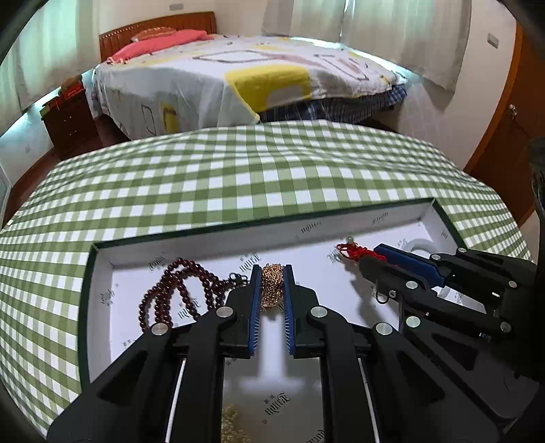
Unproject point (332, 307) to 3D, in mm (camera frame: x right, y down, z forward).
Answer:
(44, 64, 141)

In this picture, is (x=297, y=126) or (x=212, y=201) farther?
(x=297, y=126)

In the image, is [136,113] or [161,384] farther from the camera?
[136,113]

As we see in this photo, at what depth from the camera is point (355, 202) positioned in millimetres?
209

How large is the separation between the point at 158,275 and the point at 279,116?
37.6 centimetres

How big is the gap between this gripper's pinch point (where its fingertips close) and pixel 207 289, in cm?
4.8

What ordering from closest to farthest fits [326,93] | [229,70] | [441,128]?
[229,70] → [326,93] → [441,128]

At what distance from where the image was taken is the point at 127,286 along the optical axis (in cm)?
13.4

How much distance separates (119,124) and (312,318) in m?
1.336

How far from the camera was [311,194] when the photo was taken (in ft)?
0.672

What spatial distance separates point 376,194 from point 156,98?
56.3 cm

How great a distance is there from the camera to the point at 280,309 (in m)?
0.138

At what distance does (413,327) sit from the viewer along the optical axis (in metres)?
0.065

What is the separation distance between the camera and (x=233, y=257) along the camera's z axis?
160 millimetres

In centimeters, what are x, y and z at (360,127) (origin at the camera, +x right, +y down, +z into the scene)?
(17.2, -18.2, 35.9)

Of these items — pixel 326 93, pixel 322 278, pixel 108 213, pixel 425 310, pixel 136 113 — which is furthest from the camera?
pixel 136 113

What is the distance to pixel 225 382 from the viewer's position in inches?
4.07

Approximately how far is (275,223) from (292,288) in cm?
5.9

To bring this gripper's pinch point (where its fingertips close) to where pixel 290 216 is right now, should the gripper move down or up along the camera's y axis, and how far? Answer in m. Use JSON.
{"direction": "up", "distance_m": 0.038}

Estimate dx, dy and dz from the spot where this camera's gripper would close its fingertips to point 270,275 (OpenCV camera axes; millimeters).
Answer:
(-1, 1, 2)

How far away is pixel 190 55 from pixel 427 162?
70.7 centimetres

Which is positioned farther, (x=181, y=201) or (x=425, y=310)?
(x=181, y=201)

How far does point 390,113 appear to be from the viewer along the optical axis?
4.104 feet

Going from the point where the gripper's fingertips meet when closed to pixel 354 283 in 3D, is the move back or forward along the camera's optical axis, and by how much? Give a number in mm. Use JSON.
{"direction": "forward", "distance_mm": 23}

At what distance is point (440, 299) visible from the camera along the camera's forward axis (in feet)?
0.245

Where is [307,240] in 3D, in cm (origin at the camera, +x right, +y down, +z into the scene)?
(2.8, 1.7, 17.0)

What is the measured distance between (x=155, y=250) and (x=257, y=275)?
84mm
